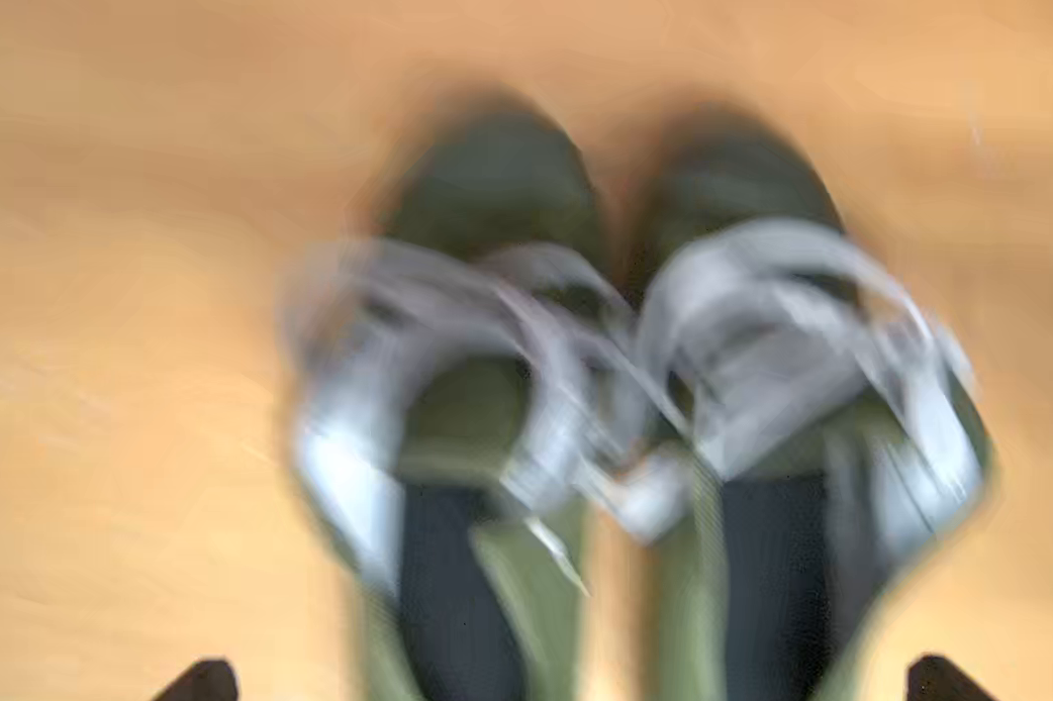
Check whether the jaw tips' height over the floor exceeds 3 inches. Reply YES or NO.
YES
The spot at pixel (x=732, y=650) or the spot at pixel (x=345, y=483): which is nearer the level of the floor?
The spot at pixel (x=732, y=650)
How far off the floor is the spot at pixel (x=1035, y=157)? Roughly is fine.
0 inches
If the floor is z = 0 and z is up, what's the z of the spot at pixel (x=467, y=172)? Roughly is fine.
1 inch
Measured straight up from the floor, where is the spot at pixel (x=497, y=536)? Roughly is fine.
2 inches
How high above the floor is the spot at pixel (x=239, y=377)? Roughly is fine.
0 inches
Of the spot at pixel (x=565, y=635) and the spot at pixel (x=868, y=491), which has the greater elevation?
The spot at pixel (x=868, y=491)
